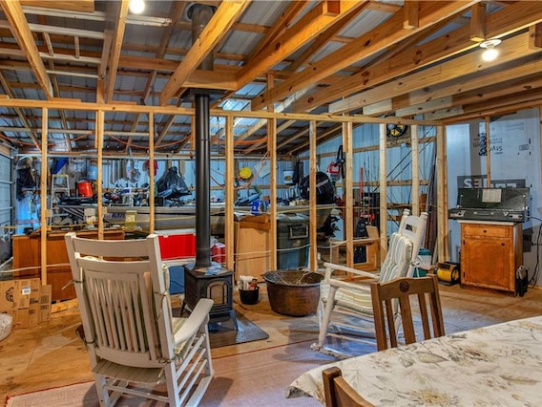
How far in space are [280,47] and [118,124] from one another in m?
5.73

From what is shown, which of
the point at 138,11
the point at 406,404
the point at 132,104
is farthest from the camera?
the point at 132,104

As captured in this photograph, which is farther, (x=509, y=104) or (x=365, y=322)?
(x=509, y=104)

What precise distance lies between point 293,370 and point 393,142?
17.0ft

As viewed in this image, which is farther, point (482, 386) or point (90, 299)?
point (90, 299)

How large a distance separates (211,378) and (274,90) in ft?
9.94

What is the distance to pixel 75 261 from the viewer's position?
203 cm

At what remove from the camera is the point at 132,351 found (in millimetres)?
2005

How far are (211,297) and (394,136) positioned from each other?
170 inches

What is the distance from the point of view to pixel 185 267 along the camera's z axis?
3.95 m

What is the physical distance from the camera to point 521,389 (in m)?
1.10

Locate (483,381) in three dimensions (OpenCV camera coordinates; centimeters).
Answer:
(66, 55, 115)

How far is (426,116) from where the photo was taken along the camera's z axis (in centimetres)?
585

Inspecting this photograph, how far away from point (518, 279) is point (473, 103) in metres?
2.38

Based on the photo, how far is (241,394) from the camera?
8.09 ft

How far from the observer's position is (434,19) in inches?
90.7

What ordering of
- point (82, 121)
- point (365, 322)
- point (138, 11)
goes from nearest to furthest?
point (138, 11) < point (365, 322) < point (82, 121)

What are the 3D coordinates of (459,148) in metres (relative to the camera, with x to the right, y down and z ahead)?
(2.95, -0.86, 5.82)

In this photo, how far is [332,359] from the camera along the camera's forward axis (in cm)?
296

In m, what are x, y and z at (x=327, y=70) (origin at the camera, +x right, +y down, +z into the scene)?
(0.51, -1.18, 3.33)

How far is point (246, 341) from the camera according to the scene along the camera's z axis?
3.35 metres

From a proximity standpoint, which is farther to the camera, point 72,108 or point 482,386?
point 72,108

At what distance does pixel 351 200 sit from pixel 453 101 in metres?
1.86
